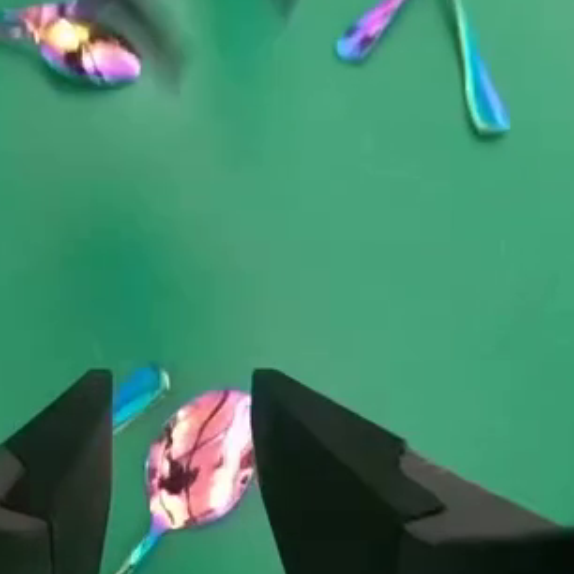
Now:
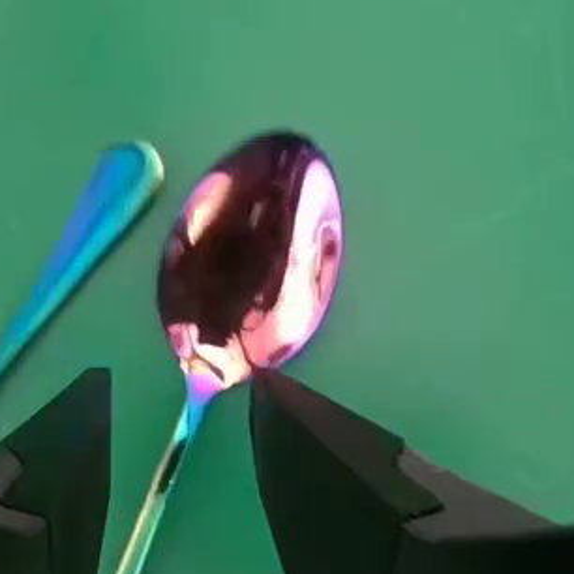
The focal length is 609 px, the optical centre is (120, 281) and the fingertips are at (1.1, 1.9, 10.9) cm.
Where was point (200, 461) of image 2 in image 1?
out of view
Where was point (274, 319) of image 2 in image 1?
[208, 494]
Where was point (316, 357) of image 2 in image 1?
[228, 528]
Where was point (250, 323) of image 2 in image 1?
[194, 490]
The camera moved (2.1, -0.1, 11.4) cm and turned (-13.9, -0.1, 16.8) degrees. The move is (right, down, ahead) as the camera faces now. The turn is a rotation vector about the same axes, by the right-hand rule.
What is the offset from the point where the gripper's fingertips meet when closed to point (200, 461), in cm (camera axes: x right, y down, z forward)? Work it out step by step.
Match in image 1: out of view, so can't triangulate
Depth: about 15.0 cm
Right of the camera = (x - centre x) * depth / focal length = (200 - 120) * 15.0 / 609 = 2.0 cm
Down from the camera = (y - centre y) * depth / focal length = (461 - 281) * 15.0 / 609 = 4.4 cm
Offset = (right, down, depth) - fingertips = (2.0, 4.4, 15.0) - (1.1, 1.9, 10.9) = (0.9, 2.5, 4.1) cm
Between the fingers? no
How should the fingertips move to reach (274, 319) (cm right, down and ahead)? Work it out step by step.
Match in image 1: (208, 494)
Lens distortion: too large to triangulate
Depth: about 13.1 cm
Right of the camera = (x - centre x) * depth / focal length = (274 - 120) * 13.1 / 609 = 3.3 cm
Down from the camera = (y - centre y) * depth / focal length = (319 - 281) * 13.1 / 609 = 0.8 cm
Offset = (right, down, depth) - fingertips = (3.3, 0.8, 13.1) - (1.1, 1.9, 10.9) = (2.2, -1.1, 2.2) cm
Between the fingers? no
